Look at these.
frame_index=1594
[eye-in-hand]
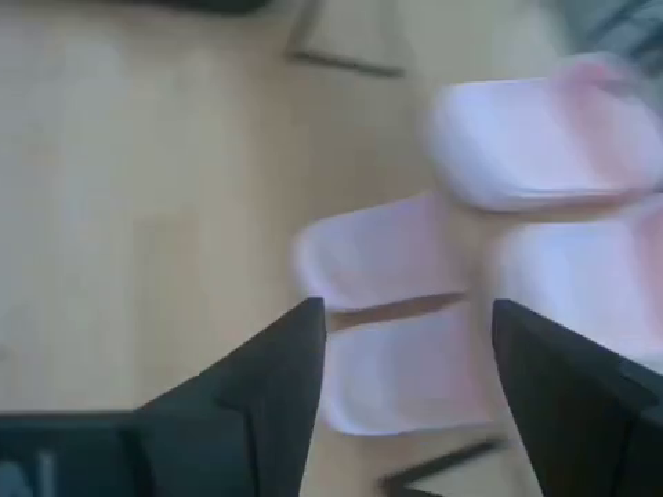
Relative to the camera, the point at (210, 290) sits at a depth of 32.2 cm.
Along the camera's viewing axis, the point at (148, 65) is 36.5 cm out.
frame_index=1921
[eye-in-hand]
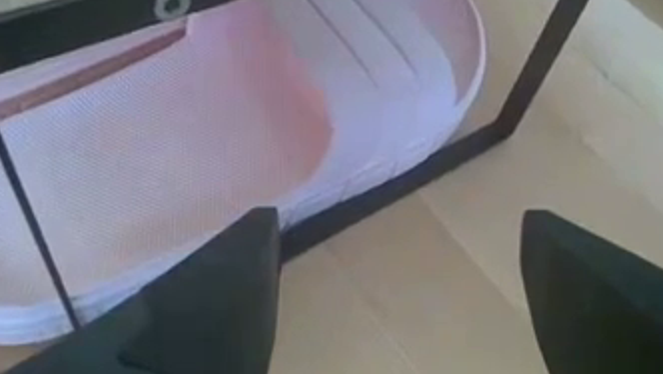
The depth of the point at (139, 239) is 22.7 cm.
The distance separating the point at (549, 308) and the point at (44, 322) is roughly 16.6 cm.
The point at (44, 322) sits 20.8 cm from the camera.
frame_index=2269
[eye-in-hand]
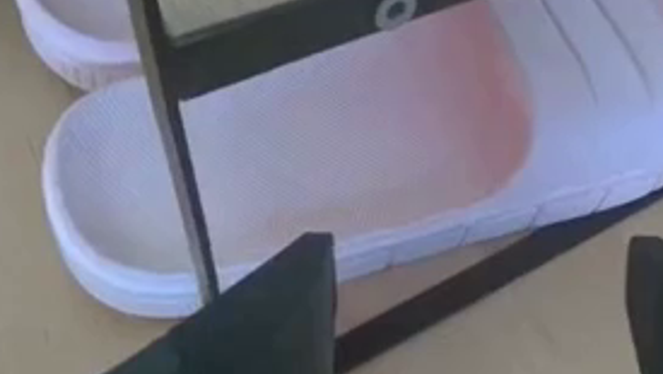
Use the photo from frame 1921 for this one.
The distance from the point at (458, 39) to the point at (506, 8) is 11.2 cm.
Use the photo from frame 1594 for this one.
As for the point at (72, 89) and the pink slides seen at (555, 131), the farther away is the point at (72, 89).
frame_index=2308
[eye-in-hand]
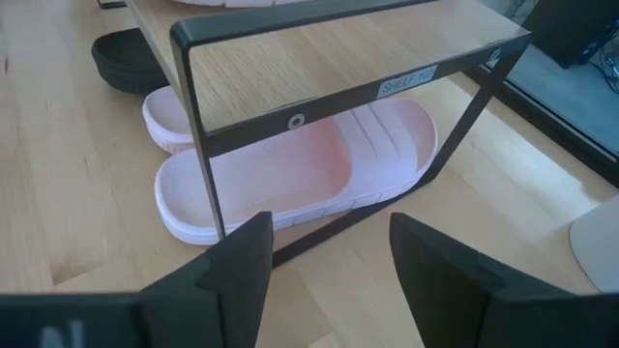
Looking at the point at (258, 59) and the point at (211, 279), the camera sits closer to the point at (211, 279).
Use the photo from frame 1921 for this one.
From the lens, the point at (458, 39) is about 26.2 cm away.
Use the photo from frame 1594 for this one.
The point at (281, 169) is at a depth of 38.2 cm.
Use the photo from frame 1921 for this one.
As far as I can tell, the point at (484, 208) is 27.7 cm from the camera.
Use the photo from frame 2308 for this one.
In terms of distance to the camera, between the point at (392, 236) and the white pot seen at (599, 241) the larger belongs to the white pot seen at (599, 241).
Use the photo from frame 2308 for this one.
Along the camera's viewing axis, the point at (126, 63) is 29.5 cm out.
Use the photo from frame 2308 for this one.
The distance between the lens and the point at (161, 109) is 27.1 cm.
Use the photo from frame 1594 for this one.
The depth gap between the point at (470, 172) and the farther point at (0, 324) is 3.8 cm.
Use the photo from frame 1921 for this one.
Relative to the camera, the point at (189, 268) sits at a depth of 8.2 cm.
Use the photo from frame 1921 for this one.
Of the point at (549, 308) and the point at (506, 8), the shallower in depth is the point at (549, 308).
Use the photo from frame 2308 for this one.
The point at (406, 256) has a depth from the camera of 9.3 cm.
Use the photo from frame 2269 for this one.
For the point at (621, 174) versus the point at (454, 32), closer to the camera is the point at (621, 174).
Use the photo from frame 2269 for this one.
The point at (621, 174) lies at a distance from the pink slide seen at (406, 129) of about 7.2 cm.
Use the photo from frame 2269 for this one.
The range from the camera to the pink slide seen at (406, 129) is 25.9 cm.
